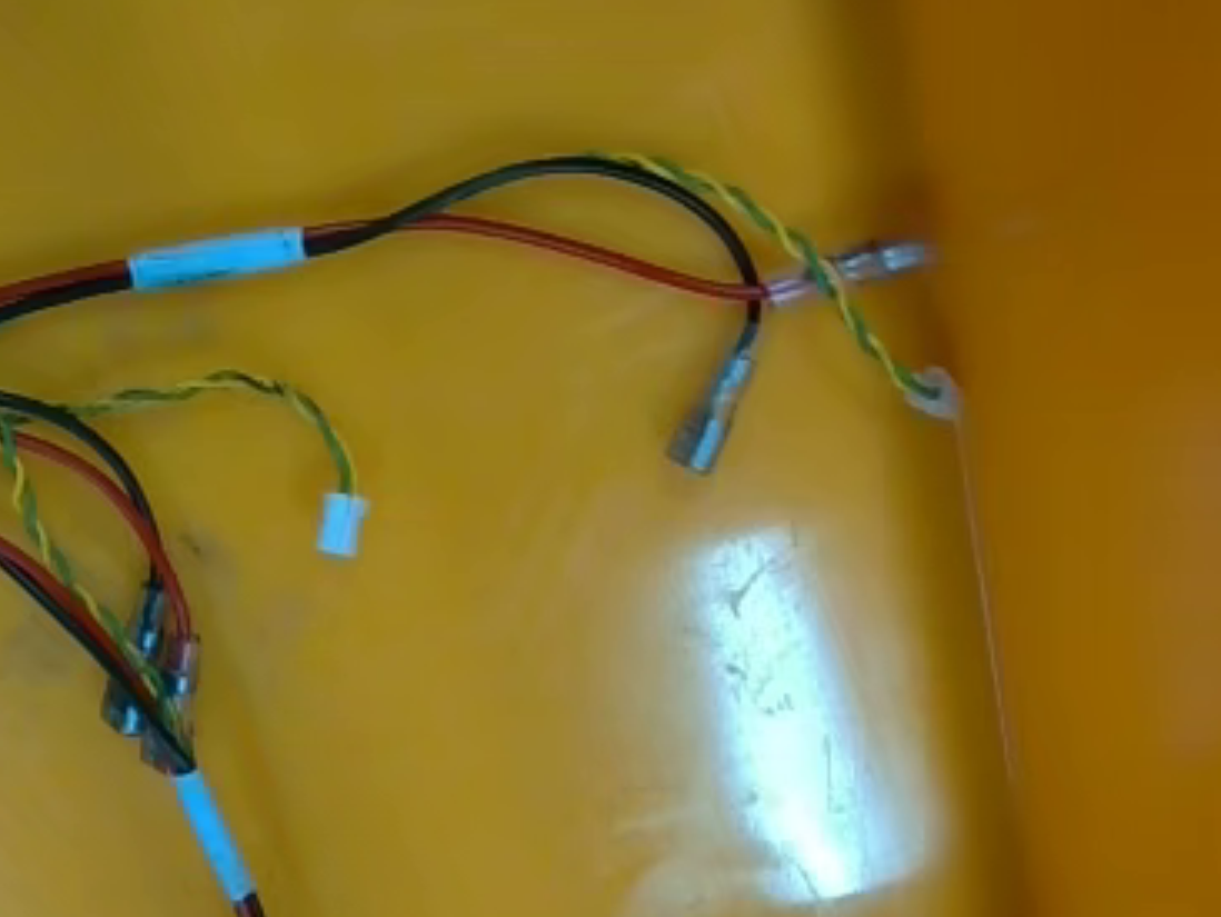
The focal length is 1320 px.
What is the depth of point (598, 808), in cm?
20.6
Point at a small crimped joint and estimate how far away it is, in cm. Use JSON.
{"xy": [171, 671], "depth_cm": 19.0}
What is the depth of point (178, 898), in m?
0.208
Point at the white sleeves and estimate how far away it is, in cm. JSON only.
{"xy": [215, 258], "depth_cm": 16.8}
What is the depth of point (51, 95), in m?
0.164
